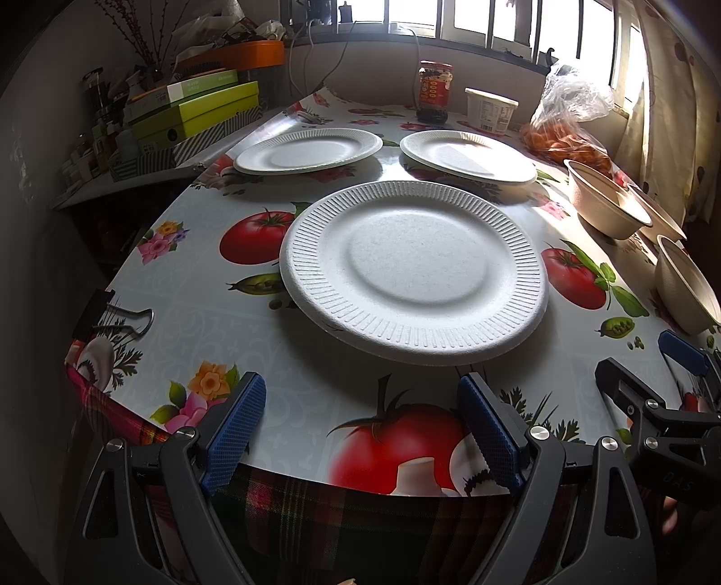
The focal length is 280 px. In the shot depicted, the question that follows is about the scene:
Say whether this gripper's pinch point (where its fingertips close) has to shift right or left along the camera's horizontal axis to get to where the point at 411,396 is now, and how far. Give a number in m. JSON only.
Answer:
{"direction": "right", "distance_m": 0.024}

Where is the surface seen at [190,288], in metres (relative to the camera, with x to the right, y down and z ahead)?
(-0.113, -0.009, 0.162)

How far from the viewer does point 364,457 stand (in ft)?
0.324

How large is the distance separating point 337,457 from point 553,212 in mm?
302

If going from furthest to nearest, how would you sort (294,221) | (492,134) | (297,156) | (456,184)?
(492,134) → (297,156) → (456,184) → (294,221)

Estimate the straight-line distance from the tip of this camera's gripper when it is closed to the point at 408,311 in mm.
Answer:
42

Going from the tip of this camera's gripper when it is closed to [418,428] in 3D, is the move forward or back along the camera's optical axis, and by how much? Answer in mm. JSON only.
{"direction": "back", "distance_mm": 23}

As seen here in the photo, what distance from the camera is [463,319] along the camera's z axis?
13.9 centimetres

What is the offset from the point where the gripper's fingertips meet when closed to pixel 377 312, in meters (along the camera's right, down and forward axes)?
(0.010, -0.029, 0.012)

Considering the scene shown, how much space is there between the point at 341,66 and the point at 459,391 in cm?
80.8

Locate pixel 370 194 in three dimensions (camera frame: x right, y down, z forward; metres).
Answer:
(0.009, -0.089, 0.217)

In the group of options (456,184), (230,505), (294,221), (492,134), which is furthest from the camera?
(492,134)

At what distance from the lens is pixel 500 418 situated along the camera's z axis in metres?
0.077

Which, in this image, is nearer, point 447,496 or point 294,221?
point 447,496

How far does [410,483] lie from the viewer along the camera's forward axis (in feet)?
0.296

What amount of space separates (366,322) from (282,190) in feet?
0.588

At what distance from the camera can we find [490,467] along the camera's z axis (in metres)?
0.074

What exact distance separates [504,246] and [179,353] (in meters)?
0.223

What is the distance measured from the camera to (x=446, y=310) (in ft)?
0.480

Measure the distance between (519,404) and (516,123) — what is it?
0.800 m

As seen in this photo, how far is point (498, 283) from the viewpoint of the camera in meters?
0.159

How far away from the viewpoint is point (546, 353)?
0.419 feet

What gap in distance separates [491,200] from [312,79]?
2.199 ft

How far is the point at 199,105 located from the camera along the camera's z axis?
1.106ft

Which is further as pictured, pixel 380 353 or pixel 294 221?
pixel 294 221

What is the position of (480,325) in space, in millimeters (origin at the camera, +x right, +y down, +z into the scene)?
(62, 12, 133)

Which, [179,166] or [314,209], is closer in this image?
[314,209]
